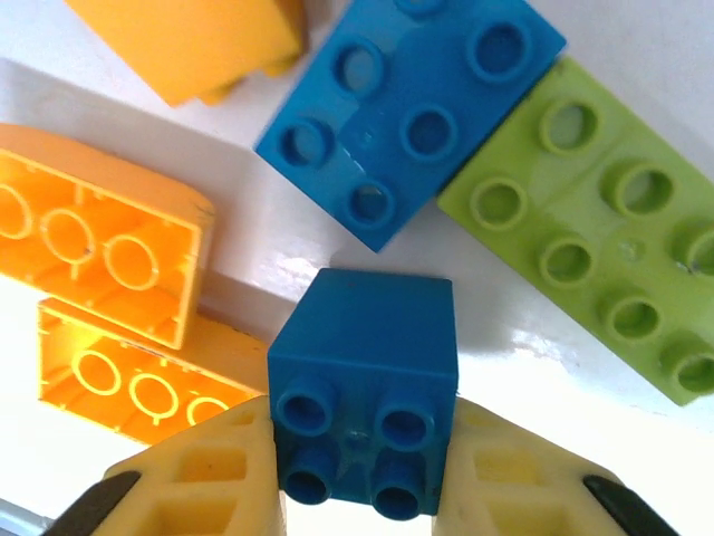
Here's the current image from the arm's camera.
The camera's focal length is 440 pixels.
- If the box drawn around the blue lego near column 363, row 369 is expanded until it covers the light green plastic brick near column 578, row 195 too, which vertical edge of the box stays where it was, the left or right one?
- Left
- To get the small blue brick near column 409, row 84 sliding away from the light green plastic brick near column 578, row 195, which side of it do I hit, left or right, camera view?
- Right
